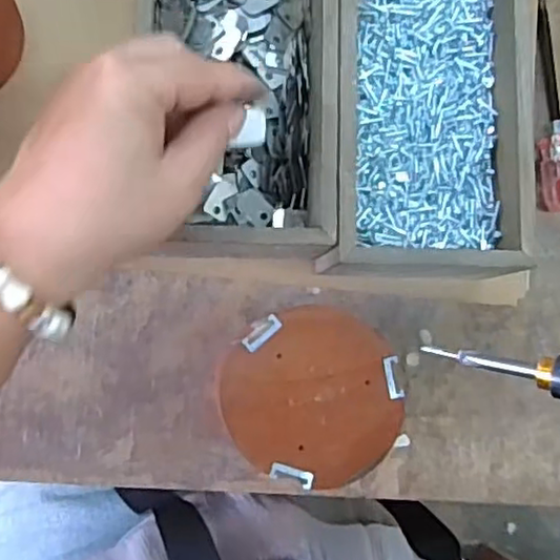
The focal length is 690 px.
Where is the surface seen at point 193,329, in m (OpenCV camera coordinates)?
(-0.049, 0.028, 0.391)

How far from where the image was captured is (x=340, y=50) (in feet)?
1.110

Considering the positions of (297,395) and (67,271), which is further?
(297,395)

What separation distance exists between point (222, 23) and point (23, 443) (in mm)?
249

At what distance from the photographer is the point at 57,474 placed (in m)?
0.370

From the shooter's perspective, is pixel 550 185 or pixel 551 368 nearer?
pixel 551 368

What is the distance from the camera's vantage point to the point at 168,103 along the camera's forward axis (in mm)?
235

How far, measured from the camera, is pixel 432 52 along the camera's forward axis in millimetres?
370

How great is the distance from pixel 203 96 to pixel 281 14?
0.497 ft

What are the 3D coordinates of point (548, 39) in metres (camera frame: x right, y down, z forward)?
(0.167, -0.150, 0.427)

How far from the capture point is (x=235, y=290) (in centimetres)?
39.5

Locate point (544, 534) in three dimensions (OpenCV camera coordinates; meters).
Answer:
(0.419, 0.402, 1.107)

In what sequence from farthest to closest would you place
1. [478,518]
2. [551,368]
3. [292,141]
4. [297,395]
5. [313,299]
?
[478,518], [313,299], [292,141], [297,395], [551,368]

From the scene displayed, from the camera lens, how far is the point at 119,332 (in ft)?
1.257

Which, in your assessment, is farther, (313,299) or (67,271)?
(313,299)

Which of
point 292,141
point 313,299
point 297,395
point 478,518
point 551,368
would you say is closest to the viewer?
point 551,368

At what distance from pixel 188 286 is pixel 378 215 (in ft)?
0.375

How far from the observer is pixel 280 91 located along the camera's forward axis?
0.369 m

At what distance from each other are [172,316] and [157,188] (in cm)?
16.7

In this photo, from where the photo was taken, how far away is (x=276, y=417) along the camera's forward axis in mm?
295

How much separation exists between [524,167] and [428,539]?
224 mm

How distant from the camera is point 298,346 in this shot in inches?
11.75

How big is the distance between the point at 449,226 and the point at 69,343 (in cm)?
21.4
